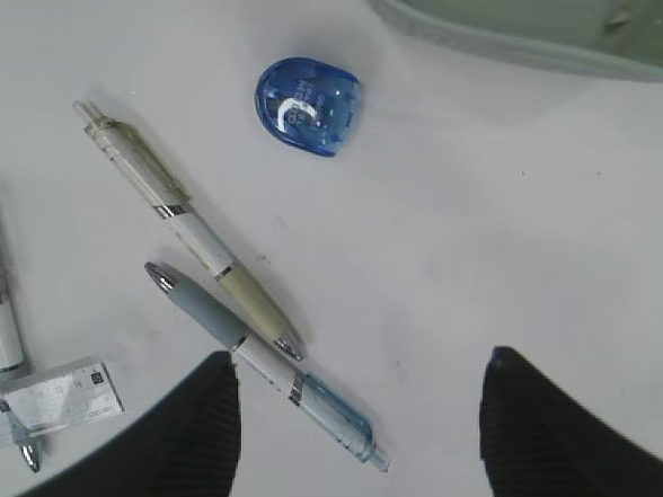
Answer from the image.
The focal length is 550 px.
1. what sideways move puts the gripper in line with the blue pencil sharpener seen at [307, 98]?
1.8 cm to the left.
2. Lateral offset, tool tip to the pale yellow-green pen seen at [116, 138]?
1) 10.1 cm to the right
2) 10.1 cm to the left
2
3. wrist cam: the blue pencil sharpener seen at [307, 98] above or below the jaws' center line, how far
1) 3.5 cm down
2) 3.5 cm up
2
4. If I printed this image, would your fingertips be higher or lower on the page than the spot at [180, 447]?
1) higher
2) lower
1
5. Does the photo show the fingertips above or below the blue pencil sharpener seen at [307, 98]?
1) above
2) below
2
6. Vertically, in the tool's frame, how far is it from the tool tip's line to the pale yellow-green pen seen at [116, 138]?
1.8 cm up.
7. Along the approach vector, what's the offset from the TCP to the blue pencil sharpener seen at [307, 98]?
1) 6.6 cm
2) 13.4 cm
2
